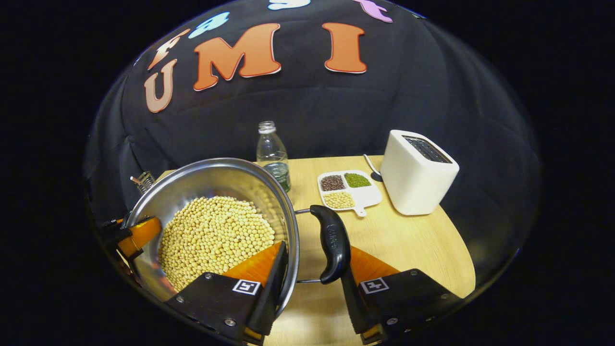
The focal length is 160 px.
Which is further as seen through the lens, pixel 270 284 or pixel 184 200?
pixel 184 200

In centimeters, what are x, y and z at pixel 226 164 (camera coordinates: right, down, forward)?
(-11.5, -1.9, 19.4)

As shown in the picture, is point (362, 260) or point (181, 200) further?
point (181, 200)

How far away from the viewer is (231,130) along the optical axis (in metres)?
0.665

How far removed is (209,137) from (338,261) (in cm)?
83.2

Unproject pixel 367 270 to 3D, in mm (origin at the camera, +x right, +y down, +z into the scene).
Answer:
(40, 72, 80)

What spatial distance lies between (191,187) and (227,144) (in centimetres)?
60.1

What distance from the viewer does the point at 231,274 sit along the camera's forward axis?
7.1cm

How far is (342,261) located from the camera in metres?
0.095

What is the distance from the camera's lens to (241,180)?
20.0 centimetres

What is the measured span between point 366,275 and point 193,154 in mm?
933

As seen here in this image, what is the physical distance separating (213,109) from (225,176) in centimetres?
61.3

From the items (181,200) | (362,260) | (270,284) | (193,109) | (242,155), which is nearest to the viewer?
(270,284)

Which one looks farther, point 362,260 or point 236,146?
point 236,146

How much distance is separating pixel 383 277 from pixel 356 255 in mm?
45

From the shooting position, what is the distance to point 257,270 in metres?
0.082

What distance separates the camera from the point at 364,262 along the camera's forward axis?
3.66 inches

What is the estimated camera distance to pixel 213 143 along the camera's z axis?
2.250 ft

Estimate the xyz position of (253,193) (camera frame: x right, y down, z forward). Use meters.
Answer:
(-0.076, 0.027, 0.203)

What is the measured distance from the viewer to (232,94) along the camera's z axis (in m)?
0.543

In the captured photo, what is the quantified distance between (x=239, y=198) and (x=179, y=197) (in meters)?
0.118

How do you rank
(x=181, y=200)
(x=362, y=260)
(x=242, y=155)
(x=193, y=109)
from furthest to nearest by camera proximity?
(x=242, y=155)
(x=193, y=109)
(x=181, y=200)
(x=362, y=260)

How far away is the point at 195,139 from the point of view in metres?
0.628
